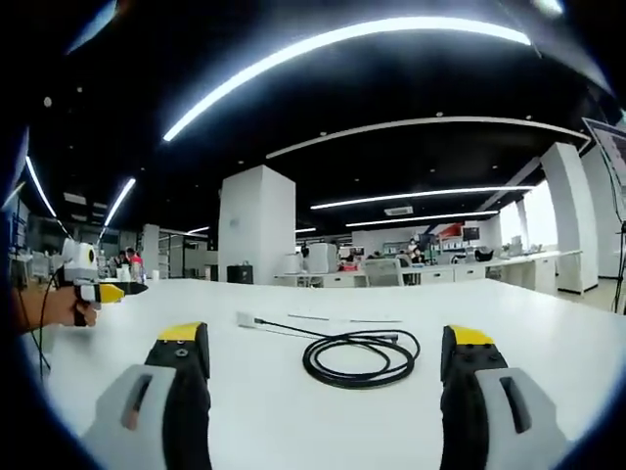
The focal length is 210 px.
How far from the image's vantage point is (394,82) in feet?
5.864

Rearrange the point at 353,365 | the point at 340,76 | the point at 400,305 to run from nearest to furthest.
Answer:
the point at 353,365 → the point at 400,305 → the point at 340,76

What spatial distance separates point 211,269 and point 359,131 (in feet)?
12.588

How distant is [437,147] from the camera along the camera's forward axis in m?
3.006

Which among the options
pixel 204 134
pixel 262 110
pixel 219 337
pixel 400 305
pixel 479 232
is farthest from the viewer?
pixel 479 232

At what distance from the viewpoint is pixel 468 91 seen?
162.2 cm

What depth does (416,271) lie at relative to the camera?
2234 millimetres

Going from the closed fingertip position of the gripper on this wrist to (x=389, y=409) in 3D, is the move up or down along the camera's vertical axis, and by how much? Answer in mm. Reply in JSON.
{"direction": "down", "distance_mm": 100}

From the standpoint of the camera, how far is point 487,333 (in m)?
0.242

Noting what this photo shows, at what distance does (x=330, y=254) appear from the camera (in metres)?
2.822

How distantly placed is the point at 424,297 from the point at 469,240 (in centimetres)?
525.7

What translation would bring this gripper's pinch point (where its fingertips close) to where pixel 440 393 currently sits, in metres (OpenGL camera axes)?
(0.105, -0.098, -0.011)

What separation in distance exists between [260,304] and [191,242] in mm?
6589

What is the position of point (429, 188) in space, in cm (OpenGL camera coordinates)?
(265.1, 128.7, -462.8)

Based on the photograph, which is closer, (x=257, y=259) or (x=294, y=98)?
(x=294, y=98)

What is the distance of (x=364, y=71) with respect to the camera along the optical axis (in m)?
1.674

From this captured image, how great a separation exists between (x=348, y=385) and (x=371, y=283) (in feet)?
7.004

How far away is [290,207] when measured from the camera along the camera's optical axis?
13.457 ft

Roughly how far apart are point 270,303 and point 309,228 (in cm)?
513.1

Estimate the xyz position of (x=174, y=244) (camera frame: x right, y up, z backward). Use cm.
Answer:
(-516.6, -16.5, -573.8)

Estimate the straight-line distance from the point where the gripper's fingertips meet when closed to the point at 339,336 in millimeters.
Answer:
228

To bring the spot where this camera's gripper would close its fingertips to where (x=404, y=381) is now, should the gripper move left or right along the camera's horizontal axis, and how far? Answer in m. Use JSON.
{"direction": "right", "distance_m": 0.079}

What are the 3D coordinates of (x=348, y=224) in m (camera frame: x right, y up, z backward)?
(0.659, 0.407, -5.662)

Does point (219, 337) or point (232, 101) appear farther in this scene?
point (232, 101)

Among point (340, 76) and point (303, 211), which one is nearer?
point (340, 76)

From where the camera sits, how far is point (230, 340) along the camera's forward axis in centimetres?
32.1

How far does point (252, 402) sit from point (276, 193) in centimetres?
379.4
